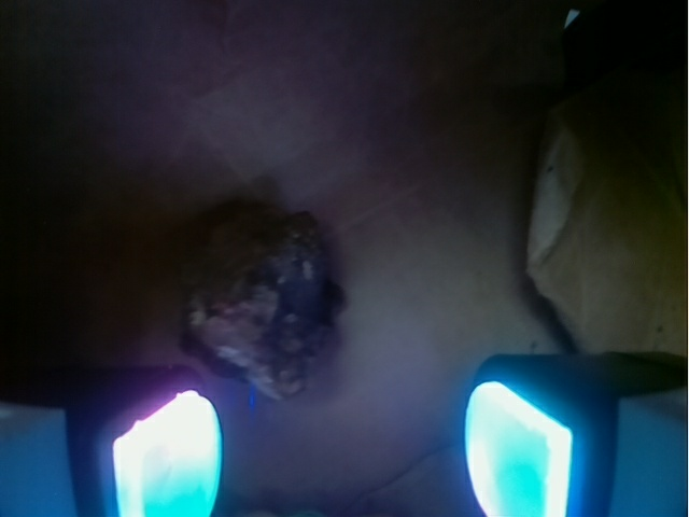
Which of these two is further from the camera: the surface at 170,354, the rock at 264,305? The surface at 170,354
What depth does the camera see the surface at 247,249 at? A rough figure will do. 3 in
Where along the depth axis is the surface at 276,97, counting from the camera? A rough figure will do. 3 in
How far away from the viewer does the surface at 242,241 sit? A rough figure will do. 3 in
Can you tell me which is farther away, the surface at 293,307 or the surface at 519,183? The surface at 519,183
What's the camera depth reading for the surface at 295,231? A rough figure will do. 3 in
